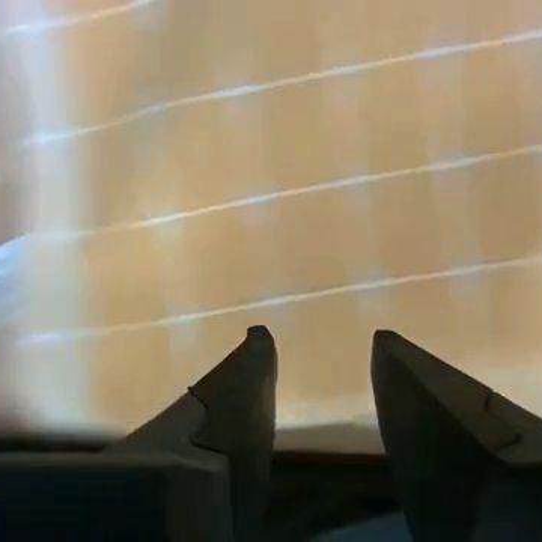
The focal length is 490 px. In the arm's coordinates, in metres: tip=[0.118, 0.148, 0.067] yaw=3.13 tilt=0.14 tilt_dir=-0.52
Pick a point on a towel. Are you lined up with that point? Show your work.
Towel: pixel (417, 196)
Spot straight below the gripper: (346, 265)
Gap right in the picture ≈ 0.024 m
Gap up in the picture ≈ 0.025 m
Picture right, in the arm's axes = (cos(yaw), sin(yaw)) = (cos(3.13), sin(3.13)) = (-1.000, 0.012)
Picture up, in the arm's axes = (-sin(yaw), cos(yaw)) = (-0.012, -1.000)
Move = gap right × picture right + gap up × picture up = 0.024 × (-1.000, 0.012) + 0.025 × (-0.012, -1.000) = (-0.024, -0.025) m
Target = tip + move = (0.118, 0.148) + (-0.024, -0.025) = (0.094, 0.123) m
Length of the move = √((-0.024)² + (-0.025)²) = 0.035 m
Lined up (within 0.02 m)? 0.035 ≥ 0.02, so no
